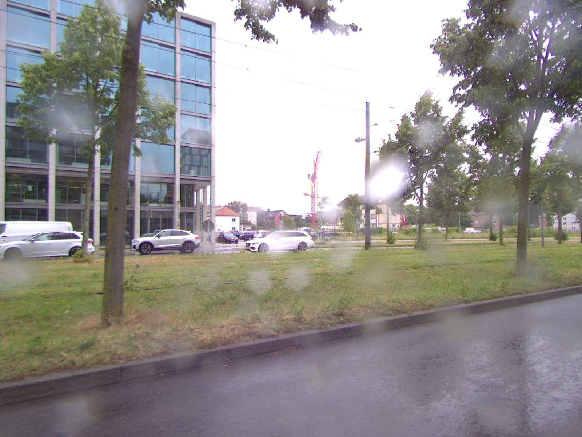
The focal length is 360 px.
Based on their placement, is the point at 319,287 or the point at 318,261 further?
the point at 318,261

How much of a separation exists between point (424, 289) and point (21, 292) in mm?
8116

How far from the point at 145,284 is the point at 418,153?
2164 centimetres

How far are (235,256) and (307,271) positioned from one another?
573cm

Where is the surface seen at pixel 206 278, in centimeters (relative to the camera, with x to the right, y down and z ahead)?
(-213, 145, 894)

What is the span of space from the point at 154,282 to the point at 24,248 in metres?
12.8

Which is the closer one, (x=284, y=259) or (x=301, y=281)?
(x=301, y=281)

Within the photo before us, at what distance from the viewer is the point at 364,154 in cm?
2195

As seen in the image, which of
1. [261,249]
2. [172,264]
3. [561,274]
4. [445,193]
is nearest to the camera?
[561,274]

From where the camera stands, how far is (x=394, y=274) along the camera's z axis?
1028cm

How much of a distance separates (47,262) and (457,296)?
14.1 meters

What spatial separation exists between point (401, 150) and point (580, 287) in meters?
14.6

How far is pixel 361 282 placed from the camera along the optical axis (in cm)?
872

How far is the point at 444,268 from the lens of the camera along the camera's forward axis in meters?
11.6

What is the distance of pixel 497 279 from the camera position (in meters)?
8.26

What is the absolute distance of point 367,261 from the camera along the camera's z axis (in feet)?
44.5

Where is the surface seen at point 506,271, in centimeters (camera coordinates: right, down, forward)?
(574, 136, 972)

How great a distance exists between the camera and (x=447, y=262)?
43.0 ft

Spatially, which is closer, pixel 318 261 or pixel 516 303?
pixel 516 303

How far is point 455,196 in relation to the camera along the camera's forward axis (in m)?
45.9

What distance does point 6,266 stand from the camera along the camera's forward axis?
1195cm

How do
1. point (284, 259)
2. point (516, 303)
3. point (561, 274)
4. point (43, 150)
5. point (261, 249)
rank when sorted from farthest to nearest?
point (43, 150) > point (261, 249) > point (284, 259) > point (561, 274) > point (516, 303)

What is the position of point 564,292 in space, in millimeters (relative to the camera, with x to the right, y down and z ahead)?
(5913, 1535, 7918)
